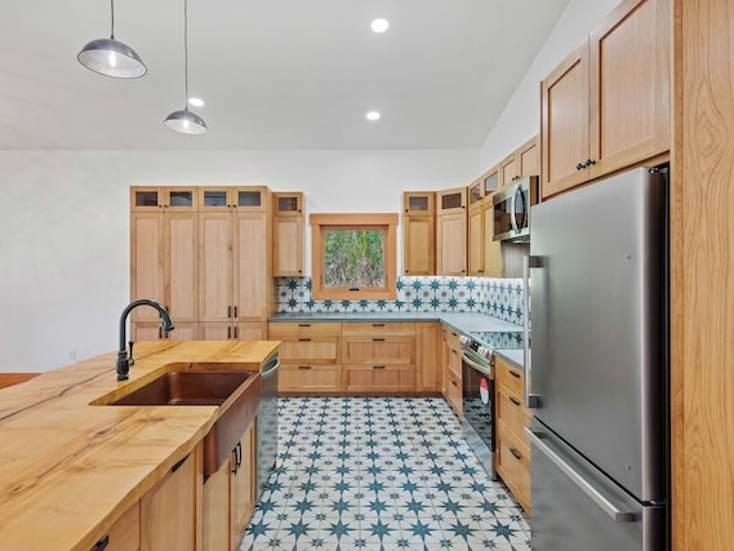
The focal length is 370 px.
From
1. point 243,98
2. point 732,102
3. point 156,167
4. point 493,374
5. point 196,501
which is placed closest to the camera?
point 732,102

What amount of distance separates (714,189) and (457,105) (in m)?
3.22

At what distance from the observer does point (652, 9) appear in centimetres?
118

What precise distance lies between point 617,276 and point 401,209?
3.59 m

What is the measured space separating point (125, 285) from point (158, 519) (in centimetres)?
437

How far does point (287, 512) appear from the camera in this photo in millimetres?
2157

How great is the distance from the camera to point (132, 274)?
13.1 feet

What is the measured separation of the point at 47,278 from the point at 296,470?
14.1 ft

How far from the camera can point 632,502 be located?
3.81 ft

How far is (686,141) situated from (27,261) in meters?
6.25

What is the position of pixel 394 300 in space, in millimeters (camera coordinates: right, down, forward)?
(334, 313, 4753)

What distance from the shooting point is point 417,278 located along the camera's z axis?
480 cm

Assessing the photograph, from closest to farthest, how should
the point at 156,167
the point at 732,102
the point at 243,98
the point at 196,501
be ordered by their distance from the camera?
1. the point at 732,102
2. the point at 196,501
3. the point at 243,98
4. the point at 156,167

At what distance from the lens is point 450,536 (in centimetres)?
201

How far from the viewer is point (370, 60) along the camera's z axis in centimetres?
314

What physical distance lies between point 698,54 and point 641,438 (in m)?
1.08

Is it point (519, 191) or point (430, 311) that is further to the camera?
point (430, 311)

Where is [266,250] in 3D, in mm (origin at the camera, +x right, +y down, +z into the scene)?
(-1128, -273, 4062)

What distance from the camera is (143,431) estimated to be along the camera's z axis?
1.14 metres

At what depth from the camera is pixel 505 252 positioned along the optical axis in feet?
10.8

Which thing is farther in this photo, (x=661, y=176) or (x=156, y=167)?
(x=156, y=167)

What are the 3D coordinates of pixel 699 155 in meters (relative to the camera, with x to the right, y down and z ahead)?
(0.91, -0.33, 1.06)
